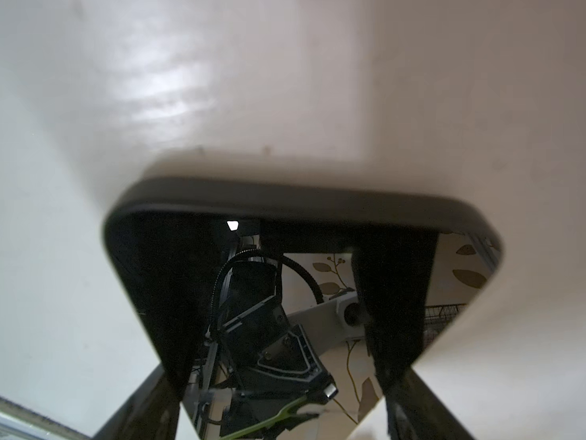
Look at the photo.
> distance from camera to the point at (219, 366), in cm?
7.7 cm
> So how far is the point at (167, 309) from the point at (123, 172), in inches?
1.3 in
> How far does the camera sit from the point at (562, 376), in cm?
10.3 cm
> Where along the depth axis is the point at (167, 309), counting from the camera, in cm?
6.2 cm
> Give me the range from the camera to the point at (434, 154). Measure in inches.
1.8 in
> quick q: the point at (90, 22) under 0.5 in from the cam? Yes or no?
no
